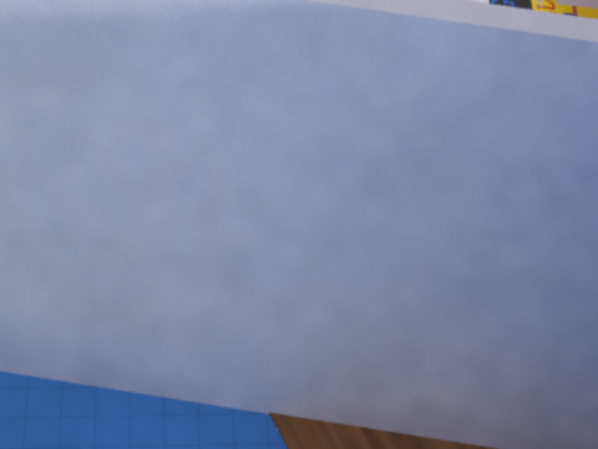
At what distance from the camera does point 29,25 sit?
0.895ft

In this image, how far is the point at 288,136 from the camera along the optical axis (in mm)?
291

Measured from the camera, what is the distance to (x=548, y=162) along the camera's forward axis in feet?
0.946

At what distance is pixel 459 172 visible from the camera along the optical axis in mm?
294

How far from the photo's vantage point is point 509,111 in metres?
0.277

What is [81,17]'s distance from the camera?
0.270 meters

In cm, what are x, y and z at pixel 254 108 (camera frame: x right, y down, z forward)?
(-1.1, -2.8, 28.5)

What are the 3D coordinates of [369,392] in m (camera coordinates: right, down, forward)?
(0.022, 0.052, 0.371)

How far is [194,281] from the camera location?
339 mm

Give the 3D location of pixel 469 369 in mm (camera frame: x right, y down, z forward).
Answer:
(51, 43, 356)

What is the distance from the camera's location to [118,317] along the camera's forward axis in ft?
1.170

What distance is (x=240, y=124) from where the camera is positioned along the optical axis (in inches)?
11.40
